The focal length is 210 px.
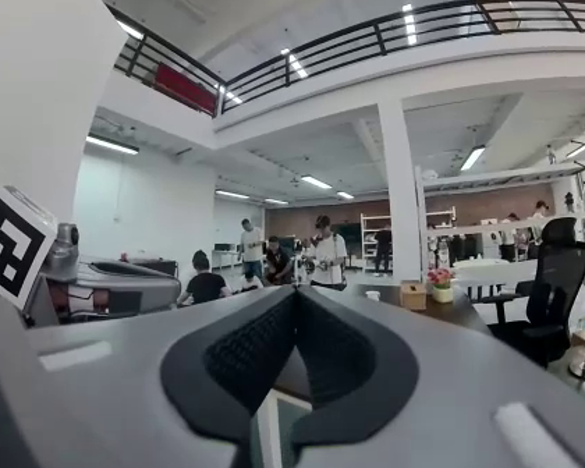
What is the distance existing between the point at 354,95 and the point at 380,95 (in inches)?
9.98

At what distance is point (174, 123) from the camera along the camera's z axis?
2199 millimetres

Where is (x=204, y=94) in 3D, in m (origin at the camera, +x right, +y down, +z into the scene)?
(-1.431, -2.136, 2.676)

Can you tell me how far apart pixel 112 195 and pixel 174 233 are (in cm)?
127.2

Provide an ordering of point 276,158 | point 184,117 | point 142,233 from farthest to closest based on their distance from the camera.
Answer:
point 276,158, point 142,233, point 184,117

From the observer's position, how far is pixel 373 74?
1444 mm

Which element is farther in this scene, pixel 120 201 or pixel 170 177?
pixel 170 177

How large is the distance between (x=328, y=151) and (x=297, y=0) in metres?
2.514

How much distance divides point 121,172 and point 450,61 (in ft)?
14.187

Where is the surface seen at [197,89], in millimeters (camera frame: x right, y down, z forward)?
(-1515, -2153, 2578)

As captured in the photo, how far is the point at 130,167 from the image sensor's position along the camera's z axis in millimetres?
2719

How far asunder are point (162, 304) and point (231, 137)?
270.5 centimetres

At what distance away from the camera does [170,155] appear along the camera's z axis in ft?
10.813

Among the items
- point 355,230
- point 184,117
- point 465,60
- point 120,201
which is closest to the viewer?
point 465,60

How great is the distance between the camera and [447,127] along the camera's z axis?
2.187 meters

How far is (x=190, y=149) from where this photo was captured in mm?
3192

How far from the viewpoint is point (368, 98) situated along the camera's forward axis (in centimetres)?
155.6

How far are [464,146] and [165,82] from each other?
4.756m

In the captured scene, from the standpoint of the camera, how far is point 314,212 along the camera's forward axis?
5205 millimetres

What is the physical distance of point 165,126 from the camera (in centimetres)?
209.9

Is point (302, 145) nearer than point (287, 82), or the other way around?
point (287, 82)

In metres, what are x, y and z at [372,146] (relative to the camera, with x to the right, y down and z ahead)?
(1.158, -1.215, 2.697)

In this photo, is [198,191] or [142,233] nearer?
[142,233]
